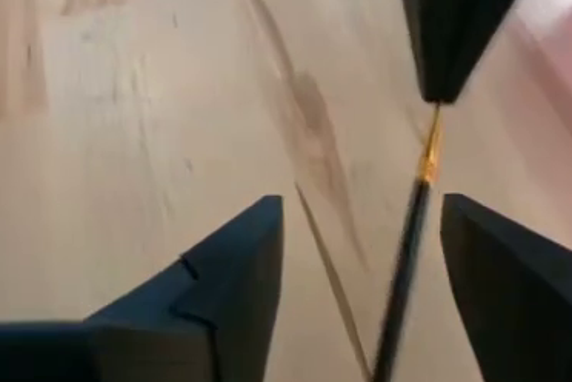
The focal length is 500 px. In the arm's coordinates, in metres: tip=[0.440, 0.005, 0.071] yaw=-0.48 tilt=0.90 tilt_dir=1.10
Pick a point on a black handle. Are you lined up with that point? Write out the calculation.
Black handle: pixel (397, 284)
Going straight down, the gripper lands at: (358, 301)
Gap right in the image ≈ 0.015 m
Gap up in the image ≈ 0.007 m
Image right, in the arm's axes = (cos(yaw), sin(yaw)) = (cos(-0.48), sin(-0.48)) = (0.887, -0.462)
Image up, in the arm's axes = (-sin(yaw), cos(yaw)) = (0.462, 0.887)
Move = gap right × image right + gap up × image up = 0.015 × (0.887, -0.462) + 0.007 × (0.462, 0.887) = (0.017, -0.001) m
New position = tip + move = (0.440, 0.005) + (0.017, -0.001) = (0.457, 0.004) m
Distance to move = √(0.017² + (-0.001)²) = 0.017 m
Lined up (within 0.02 m)? 0.017 < 0.02, so yes
